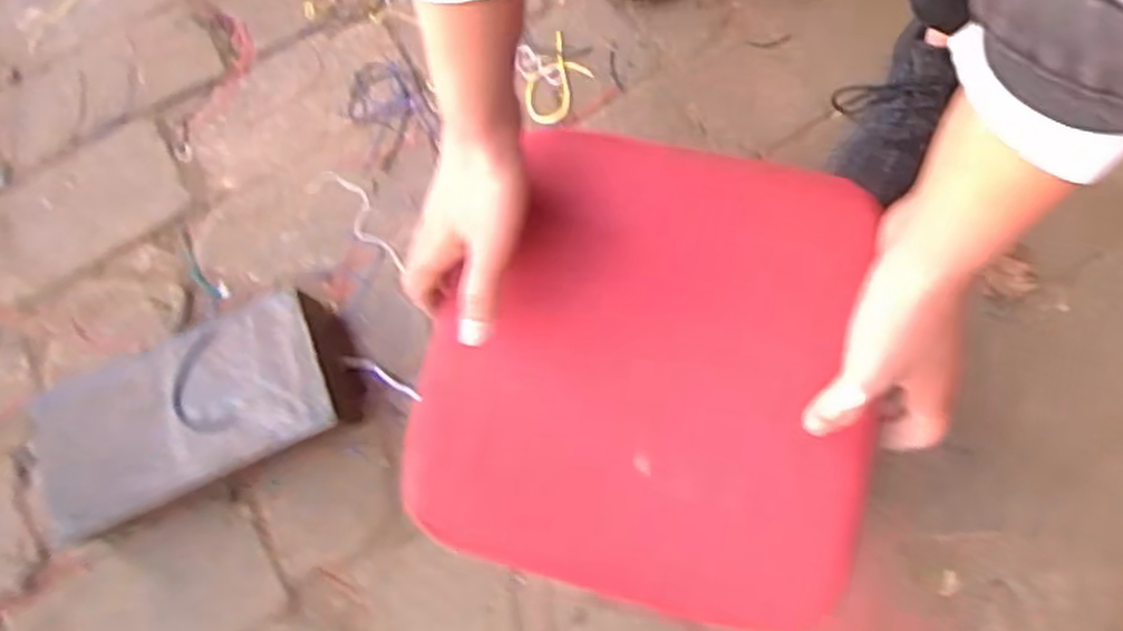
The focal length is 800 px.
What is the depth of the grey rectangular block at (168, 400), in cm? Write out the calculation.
Edge pixels: (34, 486), (345, 344)
True size: about 26.4 cm
Size in pixels = sqrt((345 - 34)^2 + (486 - 344)^2) = 342 px
Distance = focal length * true size / size in pixels = 800 * 26.4 / 342 = 61.8 cm
